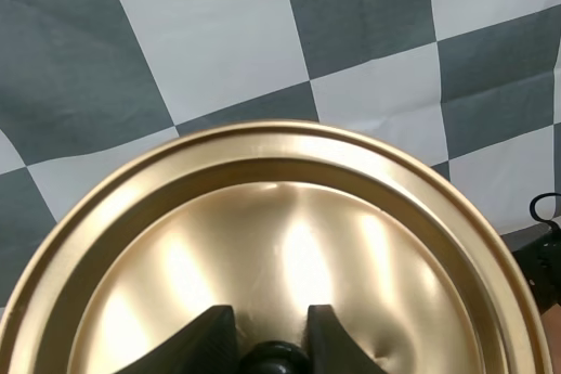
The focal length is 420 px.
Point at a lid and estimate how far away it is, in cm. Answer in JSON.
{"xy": [270, 220], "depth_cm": 14.8}
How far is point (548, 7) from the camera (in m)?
0.490
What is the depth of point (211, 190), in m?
0.150
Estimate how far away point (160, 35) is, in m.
0.413
